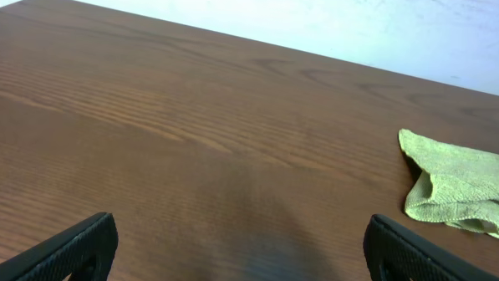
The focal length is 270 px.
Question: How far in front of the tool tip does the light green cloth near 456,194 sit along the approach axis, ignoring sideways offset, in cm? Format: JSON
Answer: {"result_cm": 18.4}

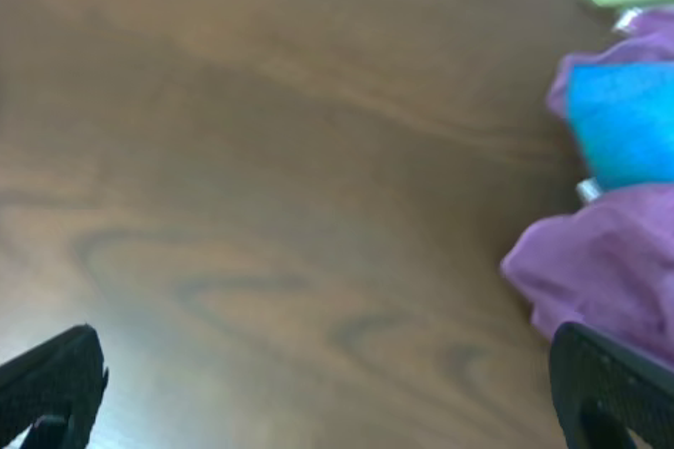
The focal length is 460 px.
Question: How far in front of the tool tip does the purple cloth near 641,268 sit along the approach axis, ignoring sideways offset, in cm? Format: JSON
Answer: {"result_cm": 24.8}

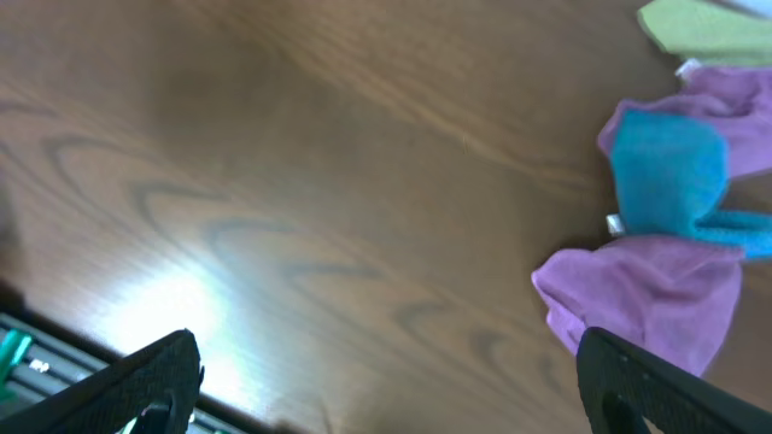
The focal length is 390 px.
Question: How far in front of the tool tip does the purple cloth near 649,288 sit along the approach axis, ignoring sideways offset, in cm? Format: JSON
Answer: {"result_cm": 27.4}

